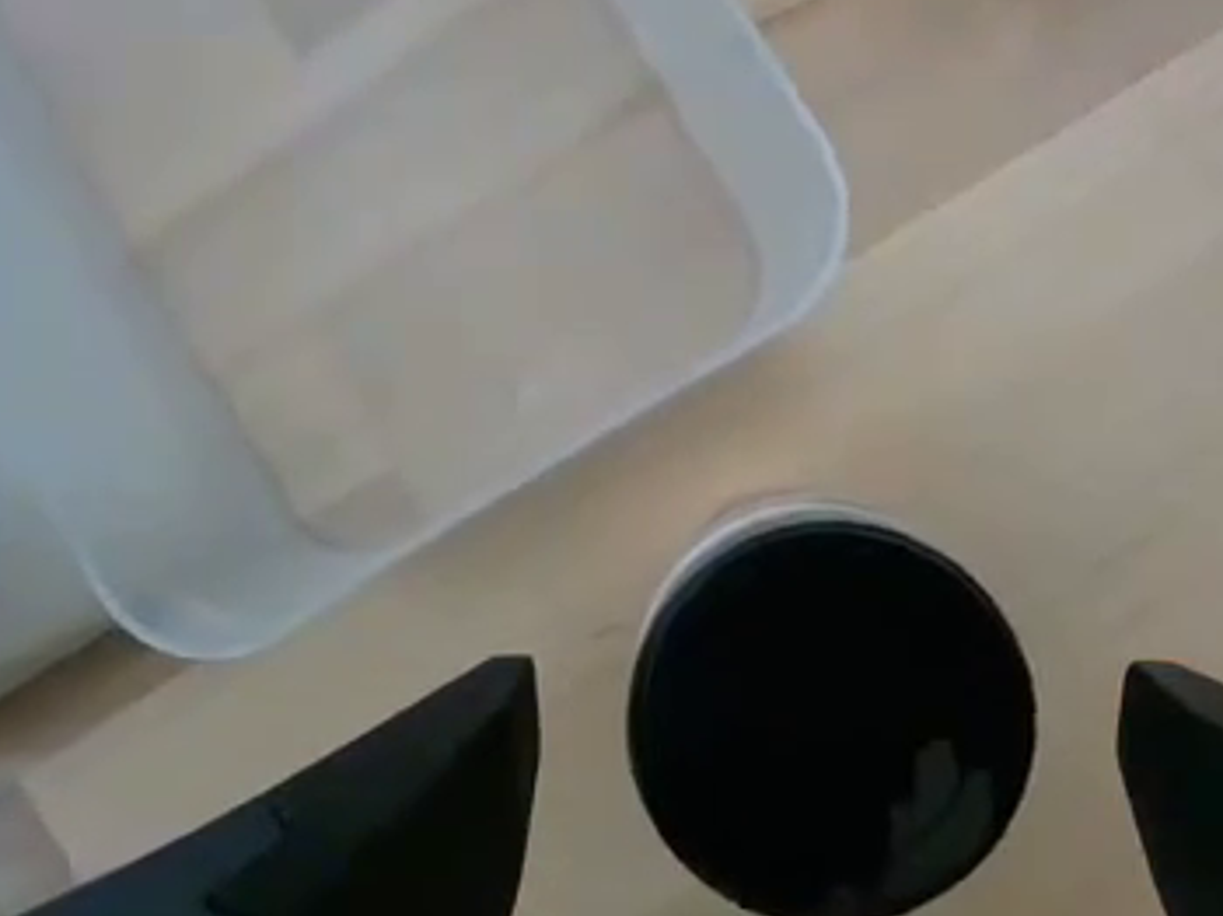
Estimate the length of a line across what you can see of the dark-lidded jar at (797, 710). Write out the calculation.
Actual span ≈ 4.5 cm
Edge pixels: (632, 672), (1027, 763)
Span in pixels = √((1027 − 632)² + (763 − 672)²) = 405 px
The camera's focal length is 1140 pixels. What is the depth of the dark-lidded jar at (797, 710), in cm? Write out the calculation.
Distance = focal length × actual span ÷ span in pixels = 1140 × 4.5 ÷ 405 = 12.7 cm
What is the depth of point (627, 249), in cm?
23.4
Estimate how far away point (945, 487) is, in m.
0.234
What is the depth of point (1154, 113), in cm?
22.8
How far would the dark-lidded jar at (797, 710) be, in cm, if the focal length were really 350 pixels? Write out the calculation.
Distance = focal length × actual span ÷ span in pixels = 350 × 4.5 ÷ 405 = 3.9 cm
